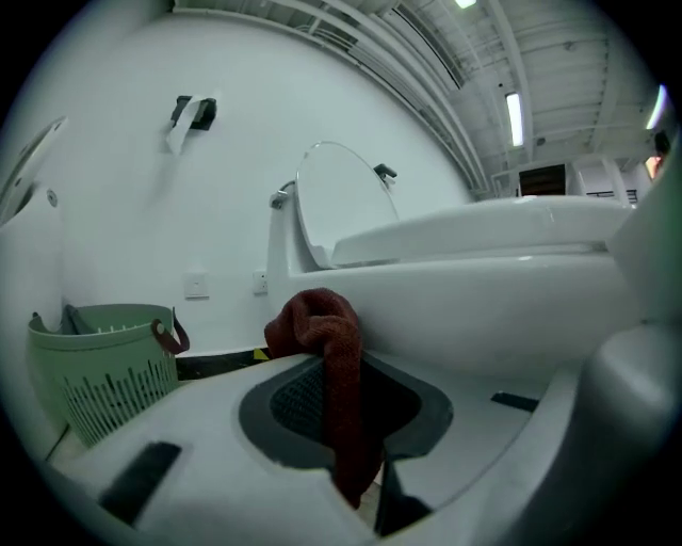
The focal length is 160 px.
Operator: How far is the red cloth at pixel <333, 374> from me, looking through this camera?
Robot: 3.3 in.
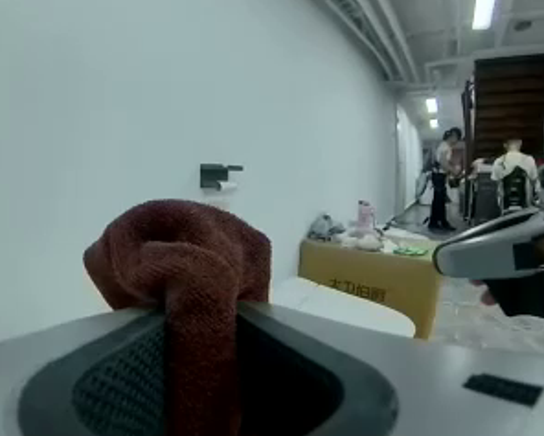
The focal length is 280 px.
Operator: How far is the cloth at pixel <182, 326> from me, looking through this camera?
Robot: 3.7 in.
